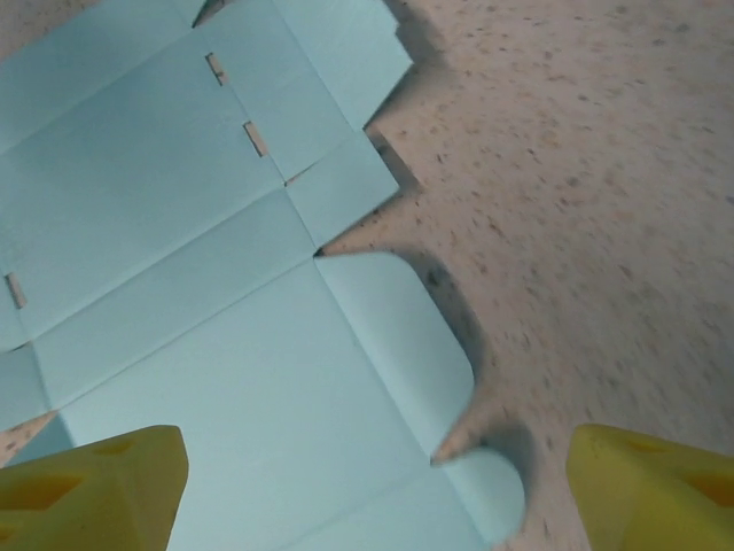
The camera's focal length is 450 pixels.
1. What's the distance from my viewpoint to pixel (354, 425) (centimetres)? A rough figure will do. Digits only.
19
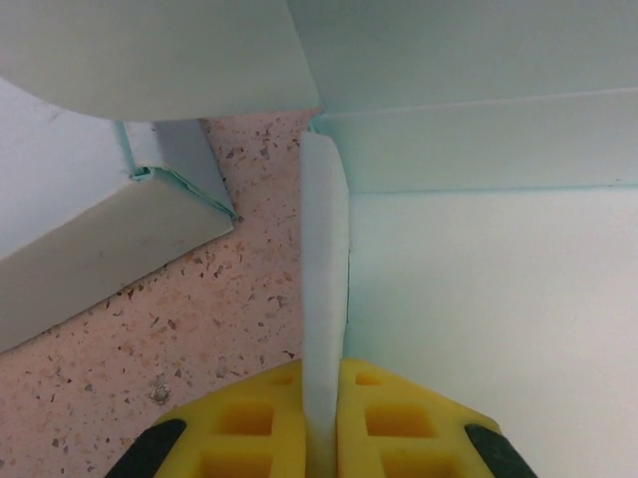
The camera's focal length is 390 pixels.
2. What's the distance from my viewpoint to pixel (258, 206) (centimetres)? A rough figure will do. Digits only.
12
